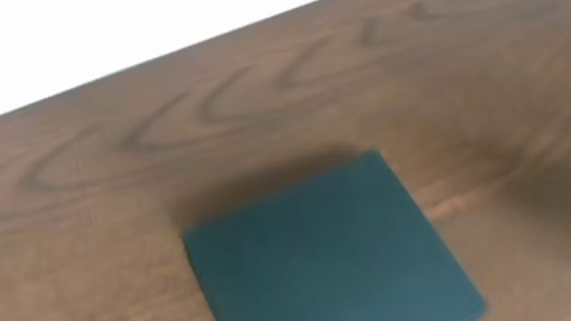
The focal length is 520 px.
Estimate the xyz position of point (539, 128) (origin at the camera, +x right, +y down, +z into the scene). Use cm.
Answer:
(31.4, -3.9, 64.6)

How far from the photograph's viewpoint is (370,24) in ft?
2.345

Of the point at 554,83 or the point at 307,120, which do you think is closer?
the point at 307,120

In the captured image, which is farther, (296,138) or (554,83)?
(554,83)

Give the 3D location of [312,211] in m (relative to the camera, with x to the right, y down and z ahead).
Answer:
(0.024, 0.046, 0.462)

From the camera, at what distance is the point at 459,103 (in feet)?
2.156

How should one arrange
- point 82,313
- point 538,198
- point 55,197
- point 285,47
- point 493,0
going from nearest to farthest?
point 82,313
point 55,197
point 538,198
point 285,47
point 493,0

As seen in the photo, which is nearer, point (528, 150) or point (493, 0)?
point (528, 150)

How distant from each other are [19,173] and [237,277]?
291 mm

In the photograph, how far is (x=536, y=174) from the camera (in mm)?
610

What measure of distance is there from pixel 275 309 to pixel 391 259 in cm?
10.9

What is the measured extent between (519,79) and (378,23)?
198 millimetres

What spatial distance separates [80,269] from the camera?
1.660 ft

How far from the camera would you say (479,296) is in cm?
43.2

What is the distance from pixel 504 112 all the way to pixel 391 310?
0.352 meters

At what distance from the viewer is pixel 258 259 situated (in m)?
0.436

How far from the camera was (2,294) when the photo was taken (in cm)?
48.6

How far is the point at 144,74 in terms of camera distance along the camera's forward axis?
0.641 m

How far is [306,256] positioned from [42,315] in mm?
260

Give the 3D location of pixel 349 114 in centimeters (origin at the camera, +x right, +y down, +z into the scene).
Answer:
(7.7, -5.5, 63.4)

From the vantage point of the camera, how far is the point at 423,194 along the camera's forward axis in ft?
1.916

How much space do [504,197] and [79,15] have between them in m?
0.514

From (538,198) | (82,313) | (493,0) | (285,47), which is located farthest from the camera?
(493,0)
